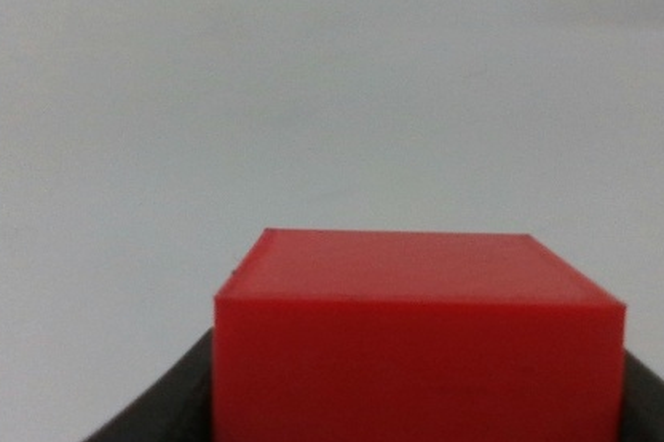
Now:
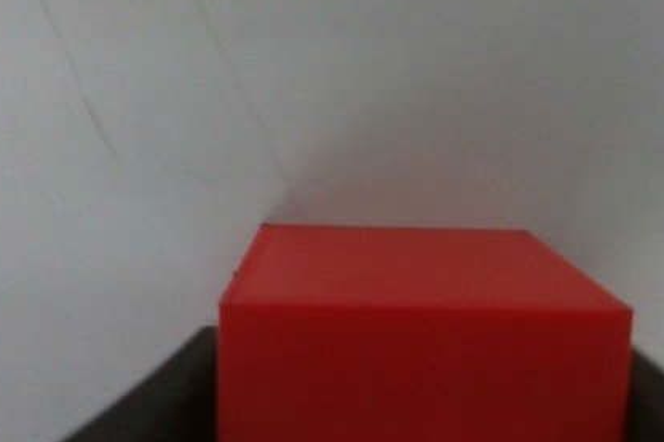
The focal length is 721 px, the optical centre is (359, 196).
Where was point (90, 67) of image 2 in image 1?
out of view
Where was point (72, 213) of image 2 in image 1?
out of view
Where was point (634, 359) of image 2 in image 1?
on the gripper
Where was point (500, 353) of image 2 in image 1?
moved
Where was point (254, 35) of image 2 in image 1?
out of view
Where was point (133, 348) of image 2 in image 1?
out of view
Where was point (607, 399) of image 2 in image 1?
on the gripper
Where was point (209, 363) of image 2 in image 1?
on the gripper
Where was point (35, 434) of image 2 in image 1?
out of view
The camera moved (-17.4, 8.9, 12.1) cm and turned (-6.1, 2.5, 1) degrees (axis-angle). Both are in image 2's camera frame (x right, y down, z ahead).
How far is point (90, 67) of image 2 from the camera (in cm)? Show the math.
Match in image 1: out of view, so can't triangulate
Depth by eye ≈ 12.6 cm
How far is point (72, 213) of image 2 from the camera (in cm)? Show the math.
Match in image 1: out of view, so can't triangulate
Depth by eye ≈ 13.1 cm
